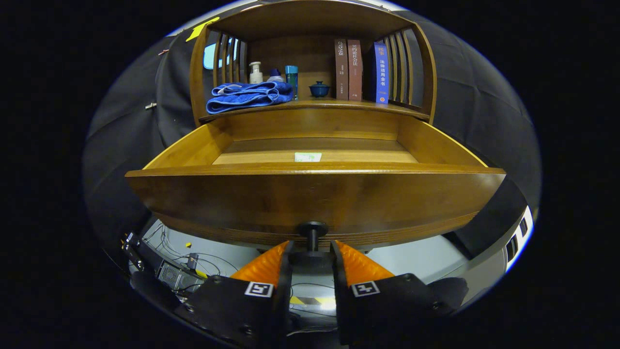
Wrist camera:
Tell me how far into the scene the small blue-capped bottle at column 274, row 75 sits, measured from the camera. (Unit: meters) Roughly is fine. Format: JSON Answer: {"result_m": 0.40}
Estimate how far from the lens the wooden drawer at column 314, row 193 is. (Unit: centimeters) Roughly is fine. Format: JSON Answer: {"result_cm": 11}
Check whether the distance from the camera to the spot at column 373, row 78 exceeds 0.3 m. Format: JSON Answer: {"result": true}
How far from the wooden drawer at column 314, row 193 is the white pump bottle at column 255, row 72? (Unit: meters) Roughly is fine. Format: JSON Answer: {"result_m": 0.52}
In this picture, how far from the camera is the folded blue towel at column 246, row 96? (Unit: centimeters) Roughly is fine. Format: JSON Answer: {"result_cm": 26}
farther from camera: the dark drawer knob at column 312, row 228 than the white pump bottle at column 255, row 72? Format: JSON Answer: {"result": false}
